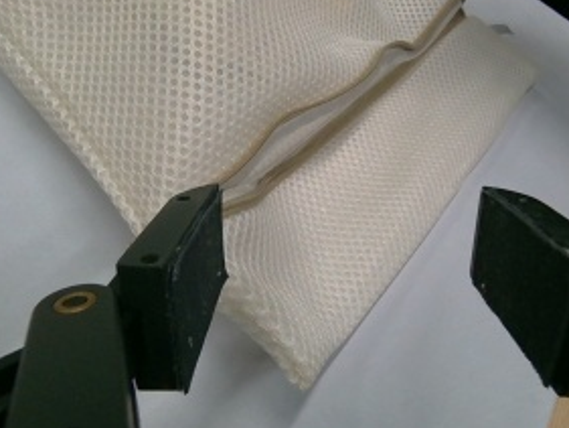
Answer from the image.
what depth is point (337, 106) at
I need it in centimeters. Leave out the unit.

21

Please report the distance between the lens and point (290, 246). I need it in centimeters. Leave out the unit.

18

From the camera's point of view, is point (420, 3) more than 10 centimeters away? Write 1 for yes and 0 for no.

1

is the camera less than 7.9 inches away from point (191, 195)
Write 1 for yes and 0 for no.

1

